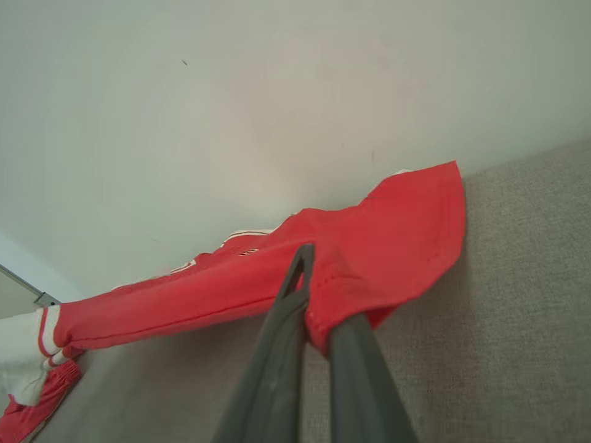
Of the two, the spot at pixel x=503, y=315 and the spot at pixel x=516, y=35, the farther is the spot at pixel x=516, y=35.
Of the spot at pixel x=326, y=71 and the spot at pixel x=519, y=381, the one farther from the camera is the spot at pixel x=326, y=71.
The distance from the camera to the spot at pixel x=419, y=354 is 14.9 centimeters.
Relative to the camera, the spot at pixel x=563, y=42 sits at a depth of 23.4 centimeters.
